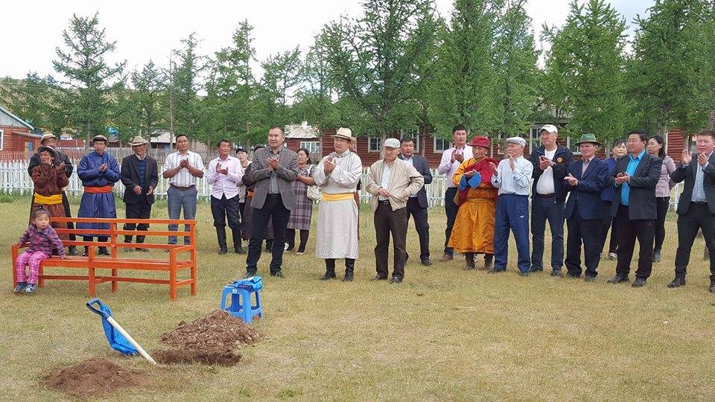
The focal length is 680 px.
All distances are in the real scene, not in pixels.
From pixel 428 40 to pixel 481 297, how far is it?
12829 mm

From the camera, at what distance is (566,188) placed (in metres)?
9.45

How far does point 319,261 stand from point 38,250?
163 inches

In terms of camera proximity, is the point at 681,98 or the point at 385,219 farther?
the point at 681,98

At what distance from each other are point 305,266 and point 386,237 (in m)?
1.63

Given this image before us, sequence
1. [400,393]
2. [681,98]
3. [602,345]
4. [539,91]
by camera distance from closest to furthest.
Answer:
1. [400,393]
2. [602,345]
3. [681,98]
4. [539,91]

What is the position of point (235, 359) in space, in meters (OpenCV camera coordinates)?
(-0.96, 1.25, 5.37)

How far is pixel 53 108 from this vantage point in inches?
1368

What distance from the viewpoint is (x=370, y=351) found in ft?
18.8

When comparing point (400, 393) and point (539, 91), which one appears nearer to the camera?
point (400, 393)

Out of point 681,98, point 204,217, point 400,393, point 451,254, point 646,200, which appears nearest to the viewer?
point 400,393

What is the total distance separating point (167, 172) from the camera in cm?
1151

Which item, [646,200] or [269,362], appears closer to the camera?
[269,362]

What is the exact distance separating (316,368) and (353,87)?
51.6 ft

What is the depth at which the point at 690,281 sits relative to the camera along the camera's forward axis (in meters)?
9.13

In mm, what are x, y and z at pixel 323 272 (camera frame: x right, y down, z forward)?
(-479, 1017, 9625)

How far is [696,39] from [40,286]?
24160 mm

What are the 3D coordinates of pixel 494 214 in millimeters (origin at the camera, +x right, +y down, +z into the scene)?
(2020, 192, 10000)

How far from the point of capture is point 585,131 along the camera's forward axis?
27750 millimetres

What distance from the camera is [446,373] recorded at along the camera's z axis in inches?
202

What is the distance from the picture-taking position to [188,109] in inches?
1417

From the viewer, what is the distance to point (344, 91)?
806 inches

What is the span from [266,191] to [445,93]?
1558cm
